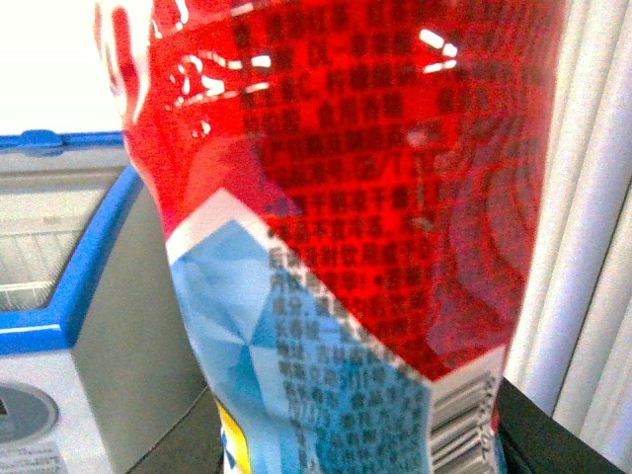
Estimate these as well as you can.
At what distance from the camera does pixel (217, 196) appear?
The scene depth at pixel (217, 196) is 5.7 cm.
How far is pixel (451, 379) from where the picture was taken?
From the lens, pixel (451, 379) is about 6.5 cm away.
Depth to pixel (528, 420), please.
The z-distance from the camera to pixel (528, 420) is 6.7 cm.
